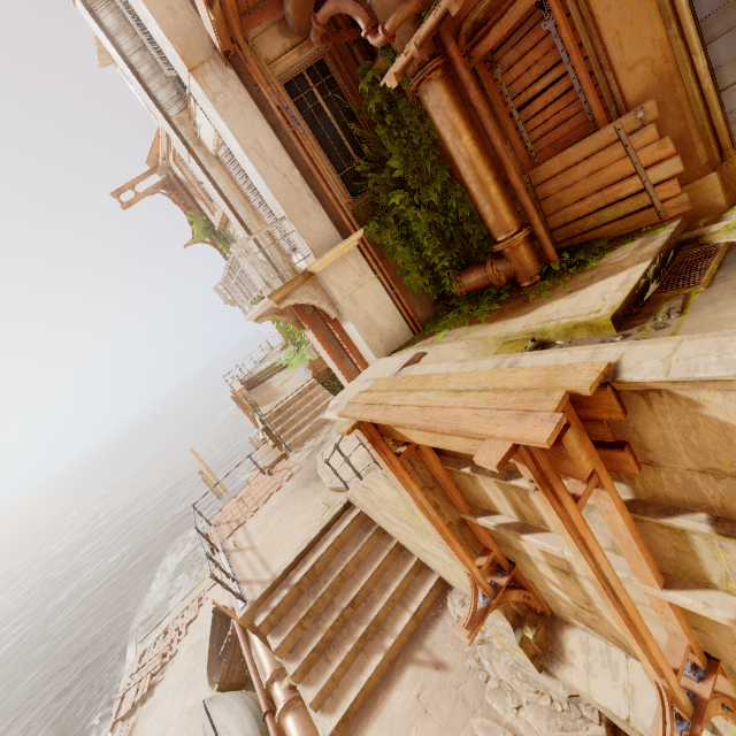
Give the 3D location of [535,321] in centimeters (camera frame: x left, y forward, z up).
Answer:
(-234, 514, 65)

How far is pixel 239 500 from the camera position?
12.2m

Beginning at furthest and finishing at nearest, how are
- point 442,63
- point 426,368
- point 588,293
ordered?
point 442,63 → point 588,293 → point 426,368

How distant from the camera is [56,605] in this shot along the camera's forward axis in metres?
37.7

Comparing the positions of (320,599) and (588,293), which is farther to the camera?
(320,599)

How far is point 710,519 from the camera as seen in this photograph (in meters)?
2.00

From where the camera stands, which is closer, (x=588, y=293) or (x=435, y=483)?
(x=435, y=483)

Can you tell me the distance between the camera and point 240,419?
6353 centimetres

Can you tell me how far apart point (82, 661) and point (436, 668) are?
31699 mm

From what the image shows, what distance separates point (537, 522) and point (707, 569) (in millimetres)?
1210

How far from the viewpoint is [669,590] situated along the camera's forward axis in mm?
2406

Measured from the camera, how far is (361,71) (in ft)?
21.2

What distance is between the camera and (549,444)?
1694mm

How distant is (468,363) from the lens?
9.55 feet

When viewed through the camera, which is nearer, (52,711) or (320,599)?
(320,599)

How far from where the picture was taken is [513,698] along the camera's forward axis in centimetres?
471

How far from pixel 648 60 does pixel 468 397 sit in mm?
5365

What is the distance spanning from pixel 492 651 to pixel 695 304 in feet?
17.2

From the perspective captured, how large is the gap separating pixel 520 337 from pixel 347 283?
3.78m

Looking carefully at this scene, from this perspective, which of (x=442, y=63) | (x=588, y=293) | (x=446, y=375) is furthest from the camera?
(x=442, y=63)

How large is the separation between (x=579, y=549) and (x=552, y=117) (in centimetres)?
630

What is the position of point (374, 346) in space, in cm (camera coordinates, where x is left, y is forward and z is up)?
(-14, 796, 46)

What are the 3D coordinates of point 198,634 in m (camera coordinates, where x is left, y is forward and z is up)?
(7.67, 16.64, -12.04)
